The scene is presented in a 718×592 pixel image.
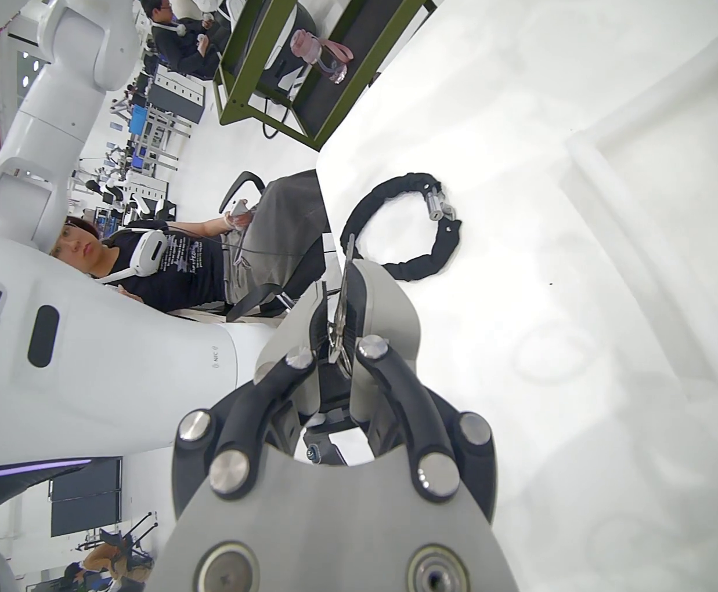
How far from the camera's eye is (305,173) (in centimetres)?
77.3

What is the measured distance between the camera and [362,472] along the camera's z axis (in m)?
0.062

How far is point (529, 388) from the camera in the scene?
32.1 cm

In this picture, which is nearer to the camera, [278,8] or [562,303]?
[562,303]

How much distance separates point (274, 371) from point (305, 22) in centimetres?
257.3

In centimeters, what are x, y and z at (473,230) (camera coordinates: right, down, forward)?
(15.9, -9.1, 38.5)

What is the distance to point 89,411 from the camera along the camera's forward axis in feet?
0.898

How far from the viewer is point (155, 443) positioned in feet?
1.184

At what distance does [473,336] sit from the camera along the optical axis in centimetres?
37.3

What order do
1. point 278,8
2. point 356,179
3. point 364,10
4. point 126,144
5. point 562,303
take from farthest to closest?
point 126,144
point 364,10
point 278,8
point 356,179
point 562,303

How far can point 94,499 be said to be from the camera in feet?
12.512

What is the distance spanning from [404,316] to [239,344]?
468mm

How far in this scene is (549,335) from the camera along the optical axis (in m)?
0.313

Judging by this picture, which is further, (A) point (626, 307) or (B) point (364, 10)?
(B) point (364, 10)

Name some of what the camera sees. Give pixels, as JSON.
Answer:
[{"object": "chain lock", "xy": [400, 229]}, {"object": "key", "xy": [345, 287]}]

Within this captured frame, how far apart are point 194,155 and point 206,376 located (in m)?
5.393

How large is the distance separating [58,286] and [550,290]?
560 millimetres

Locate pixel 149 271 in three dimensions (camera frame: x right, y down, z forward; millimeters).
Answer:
(-609, -70, 754)
